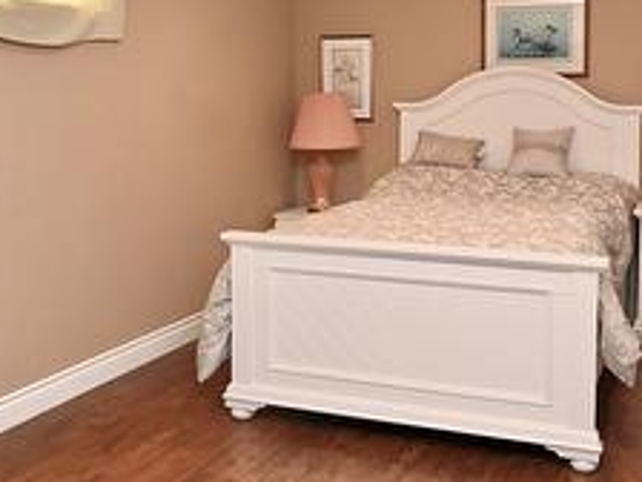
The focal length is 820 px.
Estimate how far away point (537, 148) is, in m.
4.74
